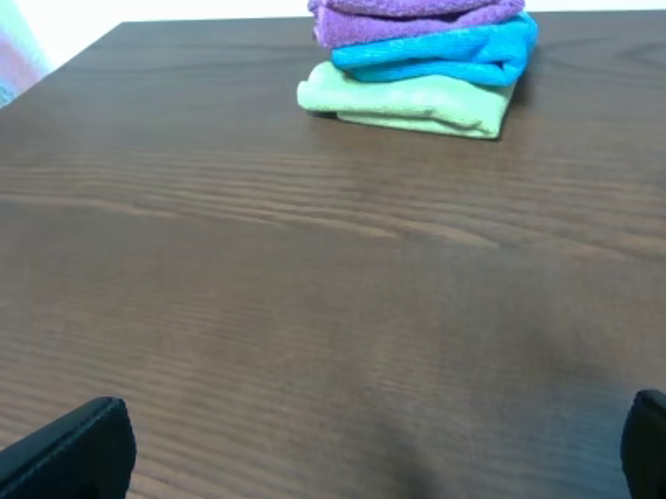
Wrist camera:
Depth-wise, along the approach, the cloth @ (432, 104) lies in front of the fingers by 31.4 centimeters.
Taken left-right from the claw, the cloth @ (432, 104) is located 4.6 centimeters right.
